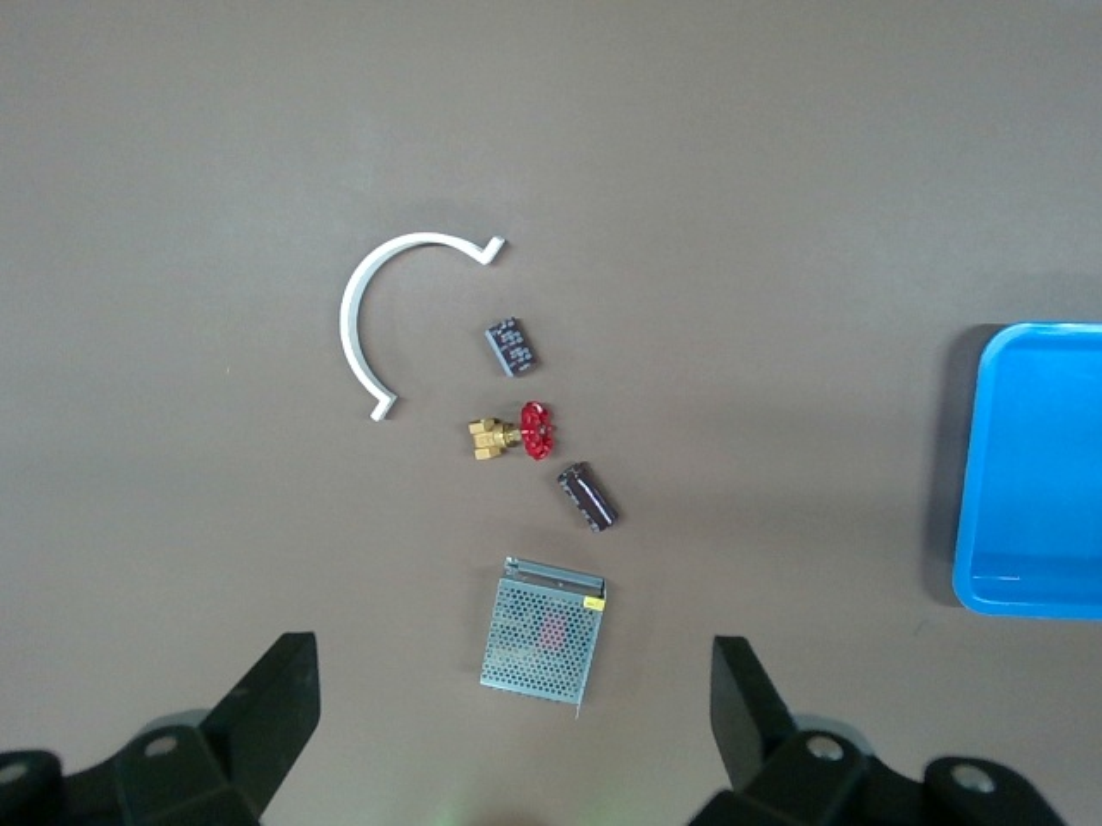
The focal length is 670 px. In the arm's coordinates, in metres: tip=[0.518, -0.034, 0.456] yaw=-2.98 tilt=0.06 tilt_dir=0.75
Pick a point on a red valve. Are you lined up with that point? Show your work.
Red valve: pixel (538, 429)
Spot straight below the gripper: (570, 426)
Offset right in the image: about -0.027 m
Offset up in the image: about 0.004 m
Image right, in the arm's axes = (cos(yaw), sin(yaw)) = (cos(-2.98), sin(-2.98)) = (-0.987, -0.161)
Image up, in the arm's axes = (-sin(yaw), cos(yaw)) = (0.161, -0.987)
Move = offset right * image right + offset up * image up = -0.027 * (-0.987, -0.161) + 0.004 * (0.161, -0.987) = (0.027, 0.000) m
Target = tip + move = (0.518, -0.034) + (0.027, 0.000) = (0.545, -0.034) m
Distance to move = sqrt(0.027^2 + 0.000^2) = 0.027 m
Lined up (within 0.02 m)? 0.027 >= 0.02, so no
